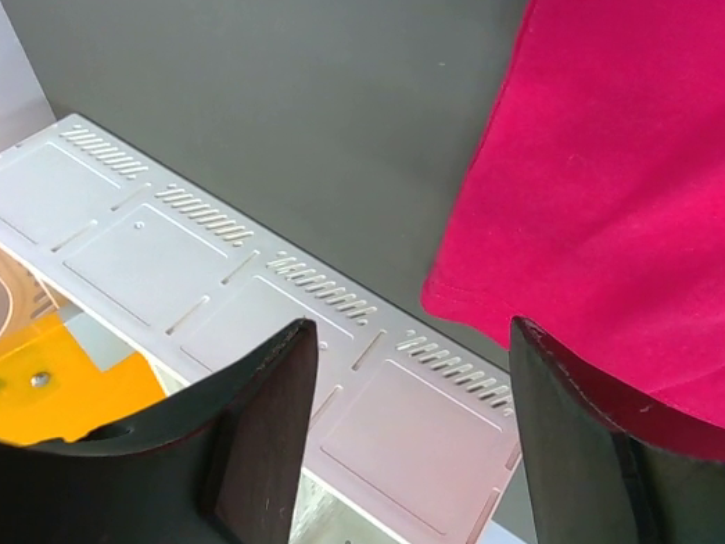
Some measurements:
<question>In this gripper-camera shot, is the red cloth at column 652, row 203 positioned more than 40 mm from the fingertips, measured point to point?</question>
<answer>Yep.</answer>
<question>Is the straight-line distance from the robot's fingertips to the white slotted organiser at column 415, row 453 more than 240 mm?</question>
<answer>Nope.</answer>
